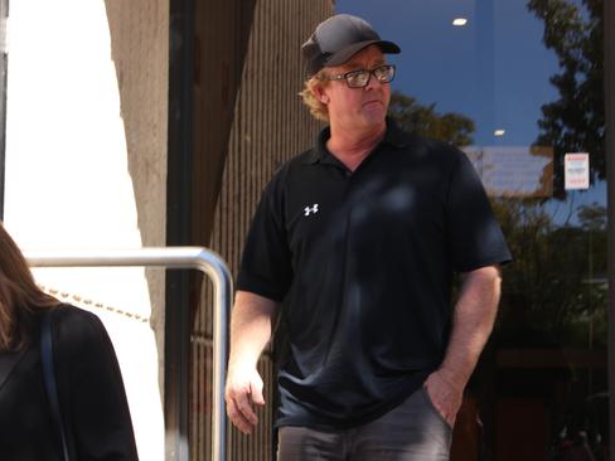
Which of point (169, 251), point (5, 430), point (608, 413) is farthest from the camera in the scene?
point (608, 413)

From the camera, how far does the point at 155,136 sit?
5.76 m

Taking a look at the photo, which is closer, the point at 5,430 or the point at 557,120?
the point at 5,430

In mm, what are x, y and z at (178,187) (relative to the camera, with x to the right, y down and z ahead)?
(-569, -192, 5830)

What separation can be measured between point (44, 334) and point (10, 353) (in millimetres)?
84

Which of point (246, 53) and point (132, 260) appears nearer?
point (132, 260)

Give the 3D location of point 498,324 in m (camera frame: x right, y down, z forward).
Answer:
(0.83, 0.41, 5.71)

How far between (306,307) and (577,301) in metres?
2.61

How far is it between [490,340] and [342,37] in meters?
2.58

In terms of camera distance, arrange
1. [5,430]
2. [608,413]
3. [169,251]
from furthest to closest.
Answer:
[608,413] > [169,251] > [5,430]

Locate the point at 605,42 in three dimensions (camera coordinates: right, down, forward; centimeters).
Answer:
(130, -82, 573)

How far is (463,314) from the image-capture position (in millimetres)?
3260

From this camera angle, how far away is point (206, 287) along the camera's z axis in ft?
19.3

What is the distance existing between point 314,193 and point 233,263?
8.69 feet

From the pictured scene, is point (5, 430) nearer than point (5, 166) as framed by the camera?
Yes

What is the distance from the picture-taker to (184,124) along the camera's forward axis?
19.2 feet

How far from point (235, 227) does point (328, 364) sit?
2.86 m

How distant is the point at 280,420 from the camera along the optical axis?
11.0 feet

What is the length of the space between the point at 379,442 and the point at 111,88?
2.99 m

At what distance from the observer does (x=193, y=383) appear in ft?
18.9

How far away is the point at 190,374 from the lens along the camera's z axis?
5.73 metres

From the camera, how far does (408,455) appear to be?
3153 mm

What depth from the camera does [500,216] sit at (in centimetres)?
574
